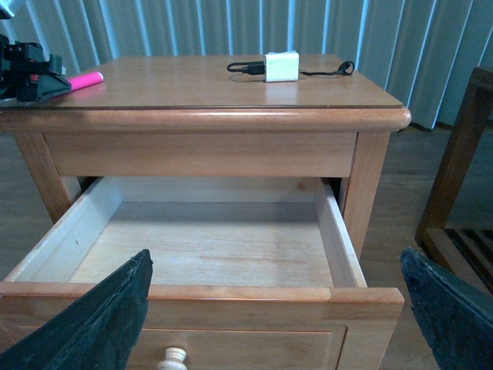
### In this camera frame, is the drawer at (192, 293) above or below where the gripper is pointing, i.e. should it move up or down?
Down

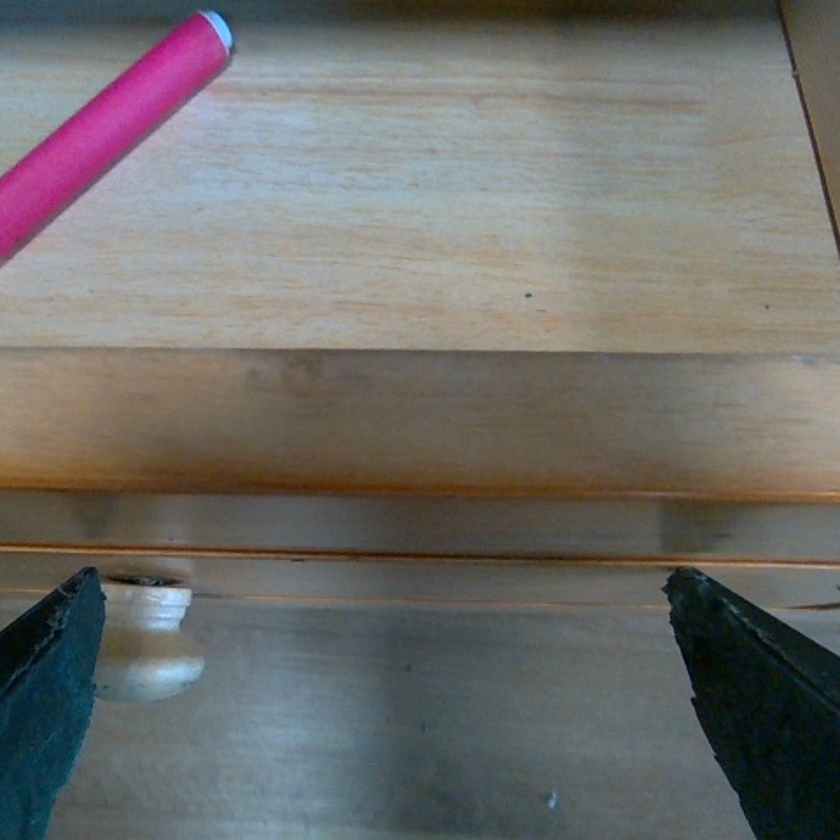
### In this camera frame, is the pink marker at (46, 175) above or below where the gripper is pointing, i.e. should it move up or down?
Up

